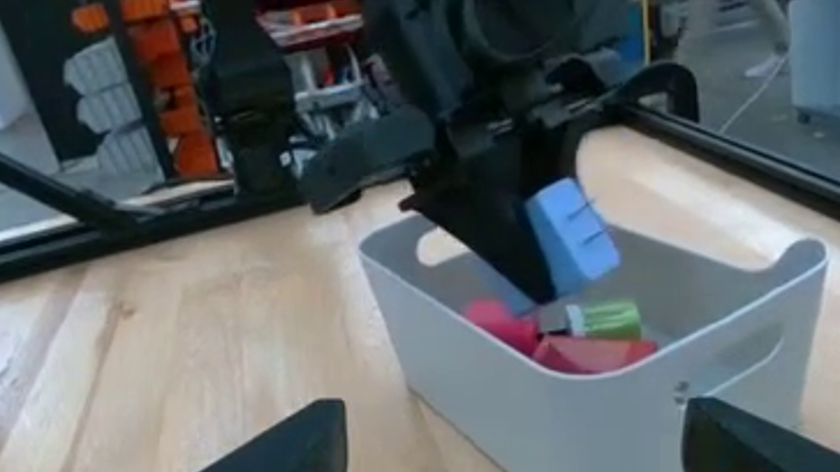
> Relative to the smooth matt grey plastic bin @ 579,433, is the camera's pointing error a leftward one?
yes
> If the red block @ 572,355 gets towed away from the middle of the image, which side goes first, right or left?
right
